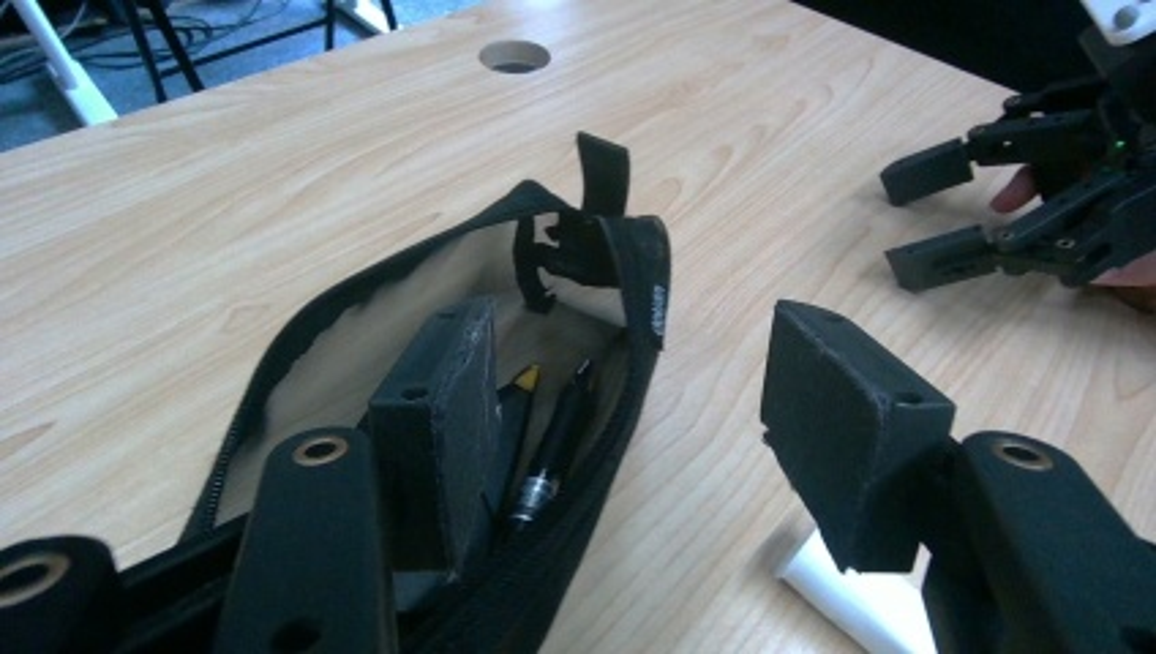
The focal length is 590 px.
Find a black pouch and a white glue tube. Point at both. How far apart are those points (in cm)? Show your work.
Black pouch: at (543, 273), depth ≈ 25.4 cm
White glue tube: at (873, 603), depth ≈ 17.1 cm
Gap across the image ≈ 14.4 cm
Depth gap = 25.4 − 17.1 = 8.3 cm
Total distance = √(gap across the image² + depth gap²) = √(14.4² + 8.3²) = 16.6 cm
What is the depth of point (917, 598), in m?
0.172
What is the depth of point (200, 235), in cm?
28.1
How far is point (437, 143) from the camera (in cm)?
34.0
